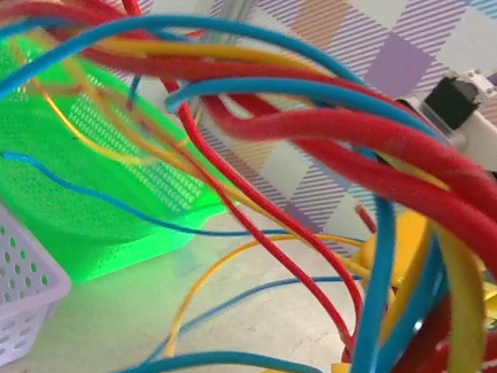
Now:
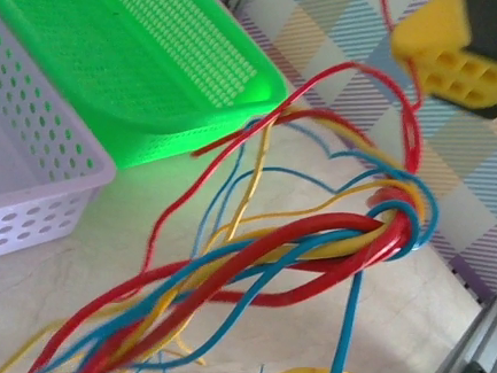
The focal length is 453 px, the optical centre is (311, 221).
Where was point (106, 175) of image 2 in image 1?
[61, 289]
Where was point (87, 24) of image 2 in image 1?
[47, 150]
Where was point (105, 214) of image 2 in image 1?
[64, 330]
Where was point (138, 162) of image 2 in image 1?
[97, 274]
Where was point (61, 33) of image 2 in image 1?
[21, 161]
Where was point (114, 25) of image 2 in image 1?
[73, 149]
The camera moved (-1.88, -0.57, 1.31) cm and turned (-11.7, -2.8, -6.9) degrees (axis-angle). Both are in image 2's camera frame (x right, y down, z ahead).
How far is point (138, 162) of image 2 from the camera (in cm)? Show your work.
Same point in image 1: (97, 274)
Lens distortion: small
Corrected for the turn = (97, 274) rotated by (11.7, 2.8, 6.9) degrees = (124, 157)
Disparity in x = 124 - 138 = -14 px
Pixels from centre = 124 - 311 = -187 px
Depth = (focal length * move right - pixels from centre * move ahead) / disparity = (453 * (-1.88) - (-187) * 1.31) / (-14) = (-851.64 - (-244.97)) / (-14) = -606.67 / (-14) = 43.3 cm
